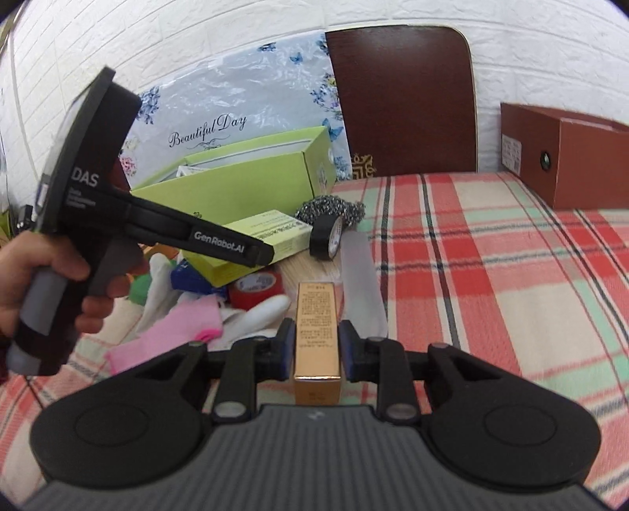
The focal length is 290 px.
What's the range from the camera to the spot at (104,373)? In meters, please.
Answer: 0.195 m
What's the range from the camera to the frosted strip at (360,283)? In meters, please.
Answer: 0.244 m
What's the range from the camera to the gold box at (316,330)? In meters, please.
Answer: 0.129 m
What's the range from the camera to the spot at (377,184)? In meters, please.
Answer: 0.401 m
What's the range from the camera to the spot at (142,280)? In meters, please.
Answer: 0.286 m
What's the range from the camera to the spot at (409,108)? In meters, please.
Answer: 0.382 m
Work out how far the frosted strip at (360,283) is from the gold box at (316,330). In meters, please.
Answer: 0.122 m
What's the distance from my viewpoint to the spot at (231,309)? In meters, please.
Answer: 0.213 m
